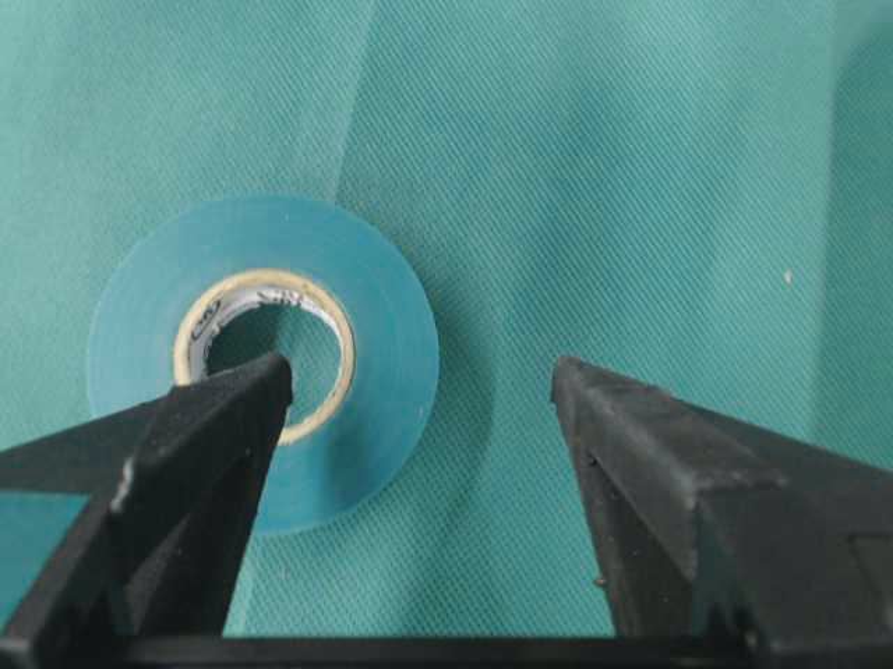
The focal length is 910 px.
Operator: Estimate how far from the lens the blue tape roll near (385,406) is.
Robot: 18.6 cm
